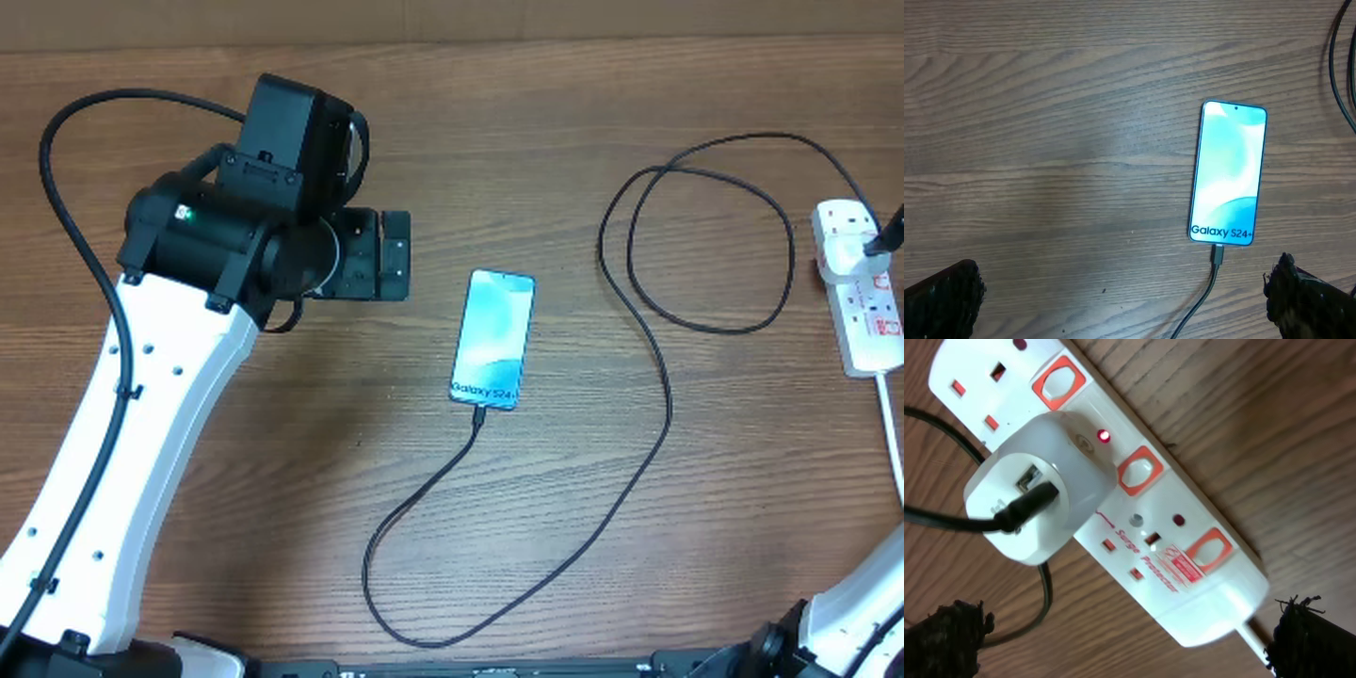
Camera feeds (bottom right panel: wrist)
**Question:** Give me the direct distance from the white rounded adapter located at (1043, 530) to the white elongated power strip located at (1200, 593). Report lengths in inches.
**Answer:** Roughly 3.5 inches.

**Question:** Is the camera more than 9 inches away from the white rounded adapter located at (1043, 530)? (yes/no)
**Answer:** no

**Question:** Is pixel (1048, 372) located more distant from the camera compared to pixel (1130, 546)? (yes/no)
**Answer:** no

**Question:** In this picture, how far from the camera is pixel (925, 603), in inches?
**Answer:** I'd say 10.3 inches.

**Question:** Which is nearest the camera out of pixel (956, 484) and pixel (1166, 374)?
**Answer:** It looks like pixel (1166, 374) is nearer.

